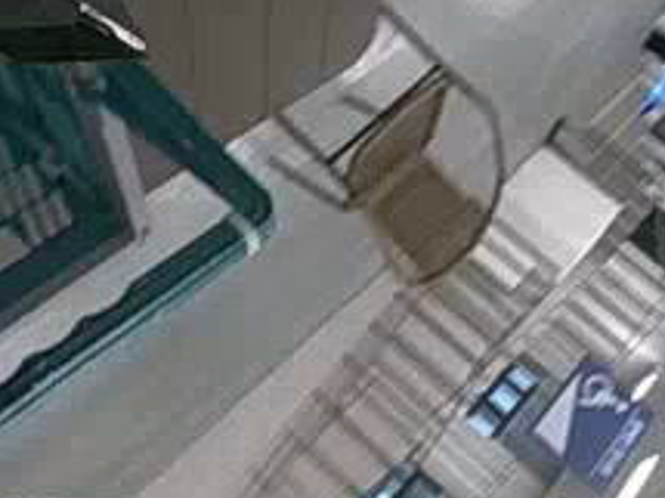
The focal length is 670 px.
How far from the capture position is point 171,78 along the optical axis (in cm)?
61.4

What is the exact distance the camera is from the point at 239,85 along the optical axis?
2.256 ft

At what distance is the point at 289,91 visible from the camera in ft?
2.485

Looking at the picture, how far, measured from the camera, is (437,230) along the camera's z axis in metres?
2.162

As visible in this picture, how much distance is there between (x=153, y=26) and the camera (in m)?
0.558

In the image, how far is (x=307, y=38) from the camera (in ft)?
2.331

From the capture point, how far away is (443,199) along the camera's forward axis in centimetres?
217.4
